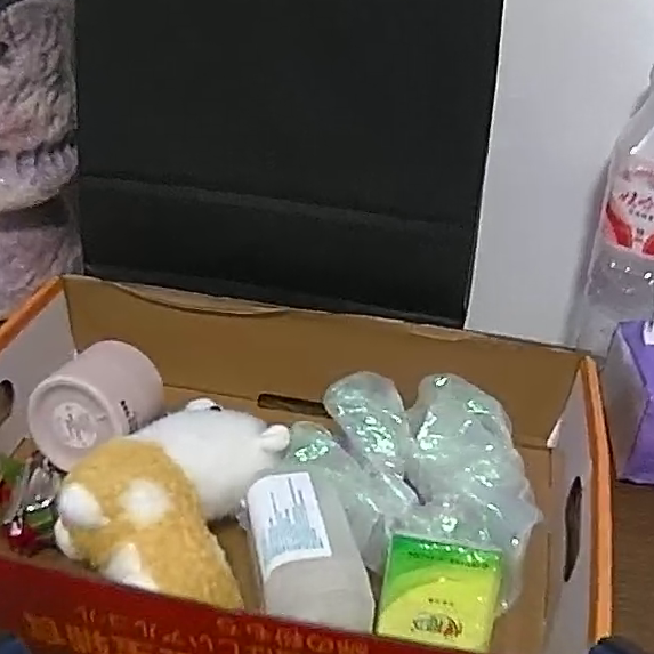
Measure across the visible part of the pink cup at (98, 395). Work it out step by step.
True size: about 7.3 cm
Opposite edges: (31, 435), (153, 364)
Size in the image = sqrt((153 - 31)^2 + (435 - 364)^2) = 141 px
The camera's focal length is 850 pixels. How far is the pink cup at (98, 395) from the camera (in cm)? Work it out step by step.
Depth = focal length * true size / size in the image = 850 * 7.3 / 141 = 44.0 cm
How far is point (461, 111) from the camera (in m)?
0.435
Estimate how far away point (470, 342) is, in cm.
48.0
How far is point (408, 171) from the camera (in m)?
0.465
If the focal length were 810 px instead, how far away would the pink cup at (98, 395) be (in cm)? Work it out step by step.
Depth = focal length * true size / size in the image = 810 * 7.3 / 141 = 41.9 cm
